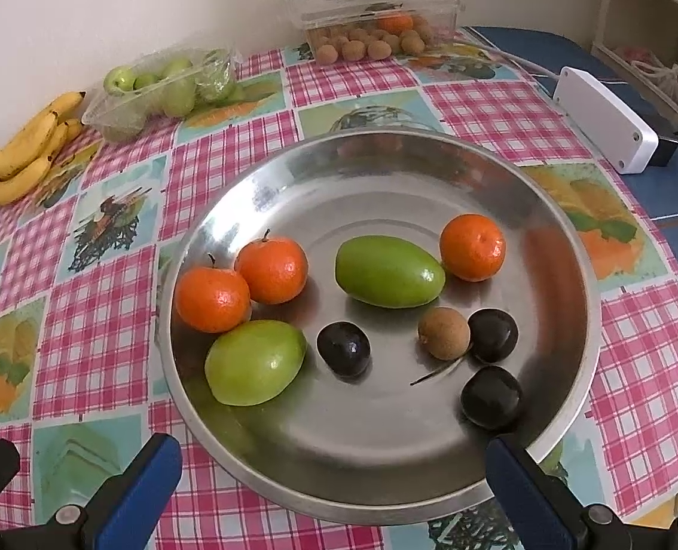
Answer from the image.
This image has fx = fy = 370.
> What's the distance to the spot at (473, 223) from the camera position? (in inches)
Roughly 7.4 in.
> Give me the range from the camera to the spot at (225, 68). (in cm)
Roughly 33.2 cm.
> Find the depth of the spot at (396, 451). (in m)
Roughly 0.158 m.
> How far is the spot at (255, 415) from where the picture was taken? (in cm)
Roughly 17.2 cm.
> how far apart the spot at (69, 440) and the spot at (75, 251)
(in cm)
Roughly 18.0 cm.
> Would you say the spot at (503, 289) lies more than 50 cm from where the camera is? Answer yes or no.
No.
